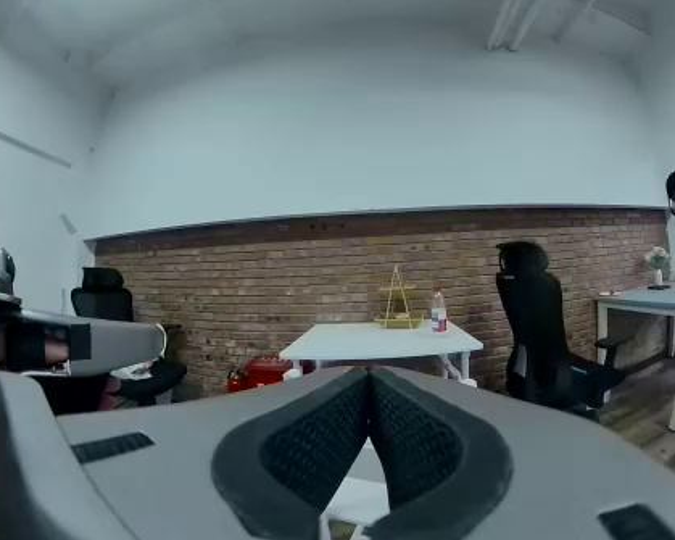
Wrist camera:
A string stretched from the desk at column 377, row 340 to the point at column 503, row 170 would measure 4.2 ft.
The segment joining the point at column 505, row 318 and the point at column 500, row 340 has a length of 0.5 ft.
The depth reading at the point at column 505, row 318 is 4.4 ft.
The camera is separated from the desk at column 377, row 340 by 3.5 ft.
